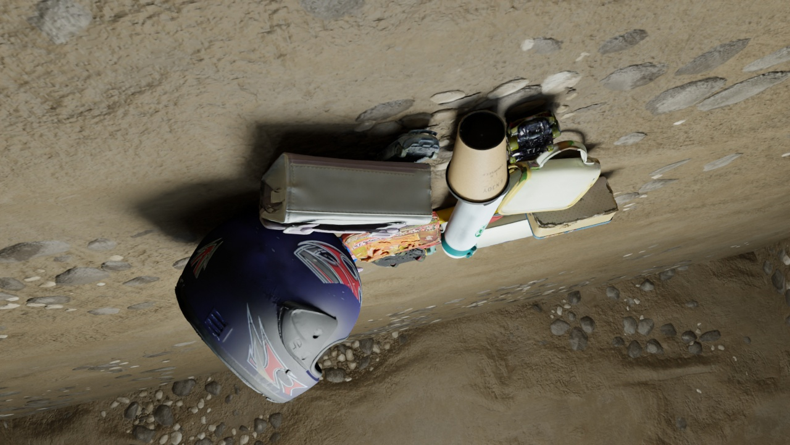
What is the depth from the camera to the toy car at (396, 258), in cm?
125.2
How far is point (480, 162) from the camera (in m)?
0.732
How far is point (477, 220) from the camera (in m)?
0.953
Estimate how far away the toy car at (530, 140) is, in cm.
80.1
